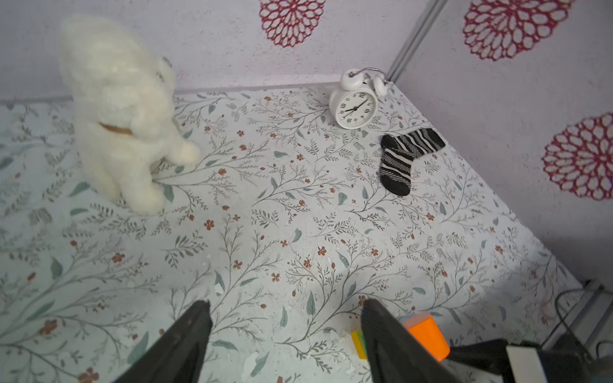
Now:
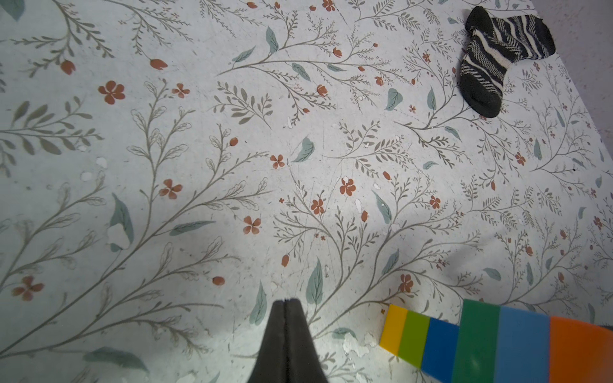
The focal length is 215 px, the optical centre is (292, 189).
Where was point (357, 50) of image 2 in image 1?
[318, 176]
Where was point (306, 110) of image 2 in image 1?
[295, 214]
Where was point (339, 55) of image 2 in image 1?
[308, 181]
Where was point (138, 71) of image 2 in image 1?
[218, 212]
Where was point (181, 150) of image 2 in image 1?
[240, 245]
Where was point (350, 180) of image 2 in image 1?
[322, 247]
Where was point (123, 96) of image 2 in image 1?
[213, 225]
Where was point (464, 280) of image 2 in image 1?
[400, 296]
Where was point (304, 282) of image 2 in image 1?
[305, 304]
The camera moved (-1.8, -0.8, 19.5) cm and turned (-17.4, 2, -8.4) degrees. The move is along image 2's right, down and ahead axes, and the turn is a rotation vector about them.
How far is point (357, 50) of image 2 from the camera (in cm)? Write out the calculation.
Same point in image 1: (318, 176)
Lens distortion: small, but non-square pixels can throw off triangulation
Depth by eye ≈ 23.8 cm
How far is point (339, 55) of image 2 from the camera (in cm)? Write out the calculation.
Same point in image 1: (308, 181)
Lens distortion: small, but non-square pixels can throw off triangulation
Depth by eye ≈ 22.8 cm
